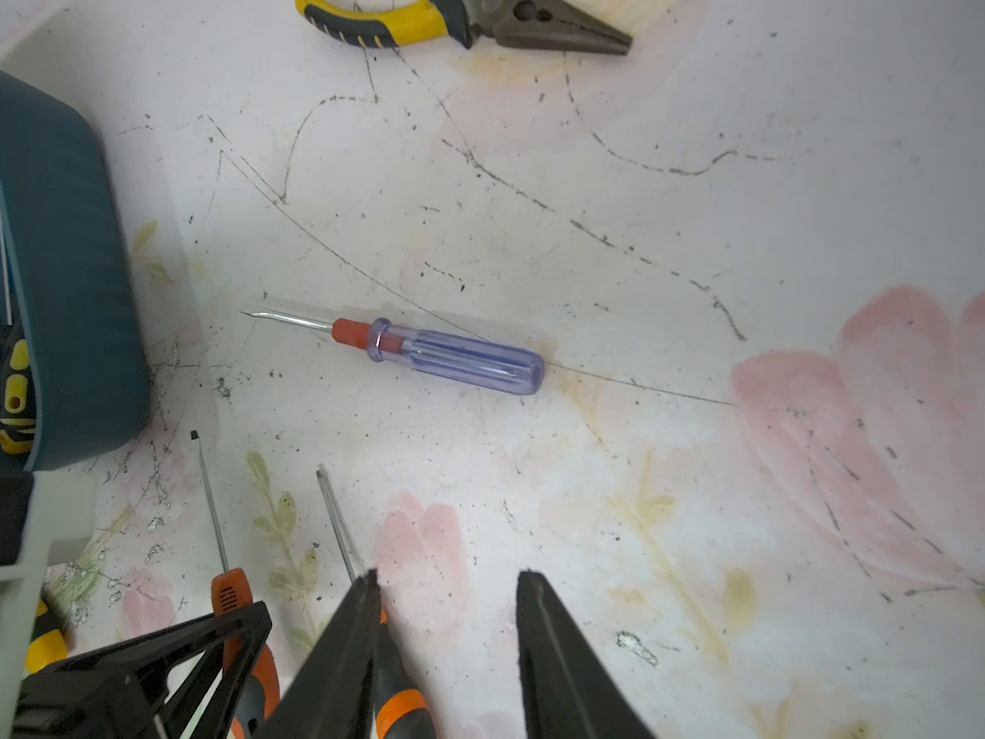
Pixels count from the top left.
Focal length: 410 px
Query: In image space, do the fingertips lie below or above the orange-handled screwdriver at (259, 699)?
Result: Above
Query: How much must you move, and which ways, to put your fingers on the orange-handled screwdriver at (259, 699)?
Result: 9.5 cm to the left, then 14.9 cm down, then 5.3 cm forward
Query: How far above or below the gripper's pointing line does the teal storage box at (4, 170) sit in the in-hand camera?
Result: 7.5 cm up
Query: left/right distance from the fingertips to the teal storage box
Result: 23.0 cm to the left
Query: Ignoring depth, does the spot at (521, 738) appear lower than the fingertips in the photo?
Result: Yes
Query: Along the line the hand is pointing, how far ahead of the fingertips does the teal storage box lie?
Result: About 16.8 cm
